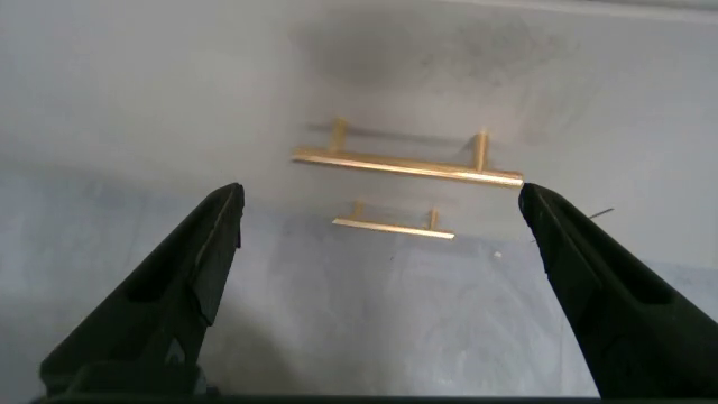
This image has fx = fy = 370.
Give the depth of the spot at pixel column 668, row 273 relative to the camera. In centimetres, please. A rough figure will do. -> That's 57 cm.
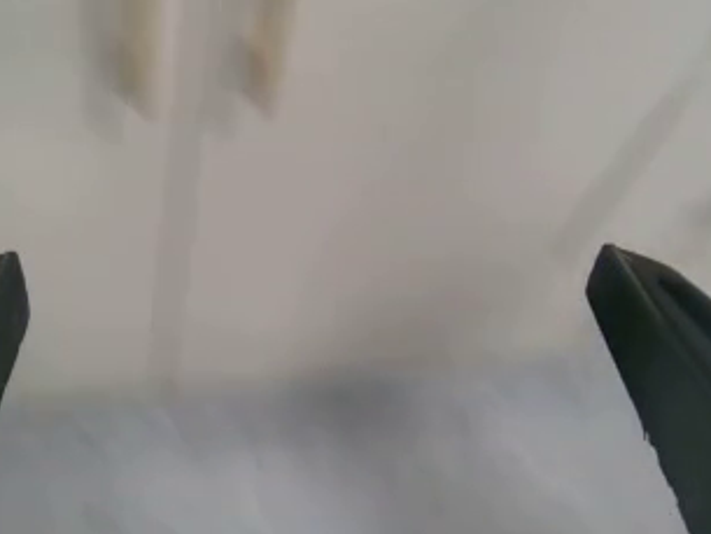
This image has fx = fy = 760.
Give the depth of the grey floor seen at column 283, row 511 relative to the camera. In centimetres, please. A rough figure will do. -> That's 91 cm.
